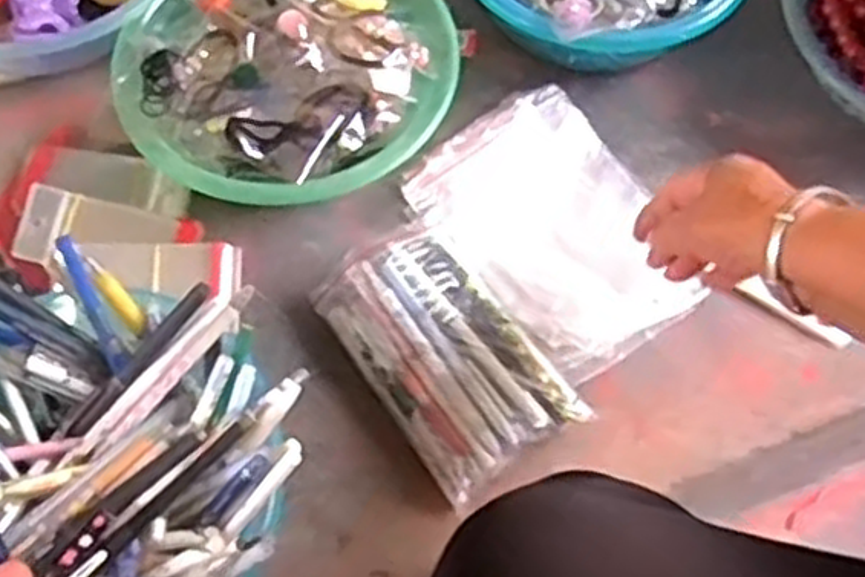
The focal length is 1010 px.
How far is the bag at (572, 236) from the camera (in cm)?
69.5
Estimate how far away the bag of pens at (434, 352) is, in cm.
63.7
